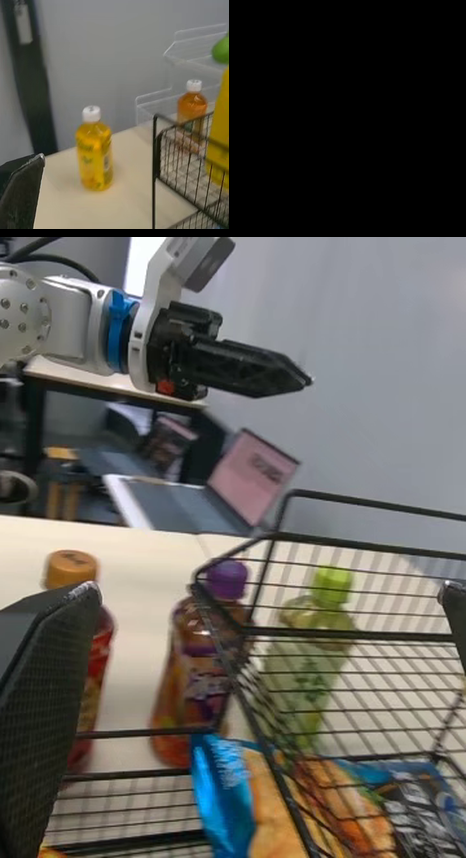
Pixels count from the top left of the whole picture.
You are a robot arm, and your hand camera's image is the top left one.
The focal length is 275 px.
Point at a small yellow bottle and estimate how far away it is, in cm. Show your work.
Pixel: (92, 151)
Edge pixels: (92, 105), (95, 190)
Apparent size = sqrt((95 - 92)^2 + (190 - 105)^2) = 85 px
Physical size: about 15.9 cm
Distance = focal length * physical size / apparent size = 275 * 15.9 / 85 = 51.4 cm
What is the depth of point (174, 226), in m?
0.360
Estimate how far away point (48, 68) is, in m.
0.708
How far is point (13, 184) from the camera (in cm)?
7.3
